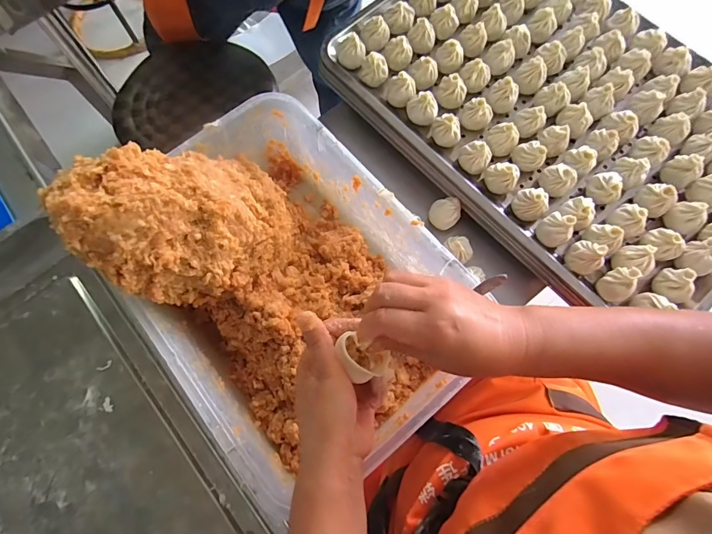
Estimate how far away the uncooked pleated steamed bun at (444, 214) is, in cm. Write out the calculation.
Endpoints: (444, 198), (444, 231)
Physical size ≈ 4.4 cm
Apparent size = 231 - 198 = 33 px
Focal length ≈ 390 px
Depth = focal length × physical size / apparent size = 390 × 4.4 / 33 = 52.0 cm
